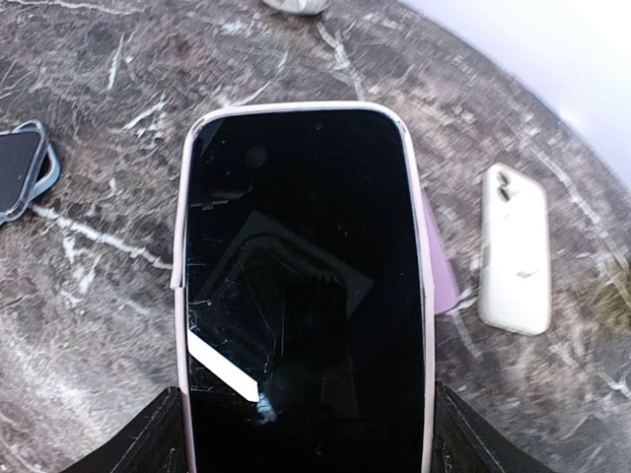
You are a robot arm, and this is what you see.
Looking at this photo, what's the depth of pixel (x=329, y=167)? (in mm) Tell me briefly.
The picture puts pixel (x=329, y=167) at a depth of 102 millimetres.
Let me know the depth of pixel (x=566, y=58). (in mm) Tell me briefly.
The camera's distance to pixel (x=566, y=58) comes out to 335 millimetres.
Estimate the distance from the camera to pixel (x=168, y=197). (in mm) Tell me briefly.
The camera's distance to pixel (x=168, y=197) comes out to 221 millimetres.
Less than 500 millimetres between the lens and pixel (x=549, y=215)? Write 1 for yes and 0 for no.
1
Is pixel (x=151, y=249) more distant from the camera than 400 millimetres? Write 1 for yes and 0 for no.
0
What distance is pixel (x=75, y=100) from the camera at? (in mm) Tell me briefly.
Along the camera's viewing axis, pixel (x=75, y=100) is 236 millimetres out.
